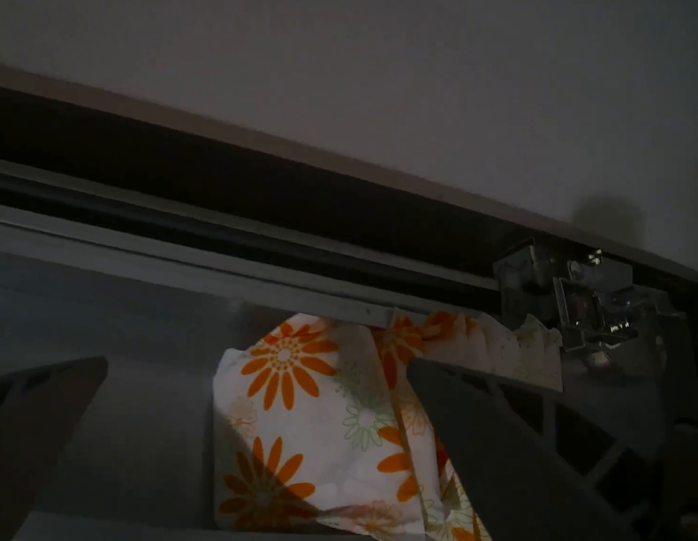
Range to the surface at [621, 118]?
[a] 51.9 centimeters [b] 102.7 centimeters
[a]
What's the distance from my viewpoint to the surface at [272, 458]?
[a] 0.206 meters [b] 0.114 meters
[a]
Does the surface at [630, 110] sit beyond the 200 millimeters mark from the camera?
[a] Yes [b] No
[a]
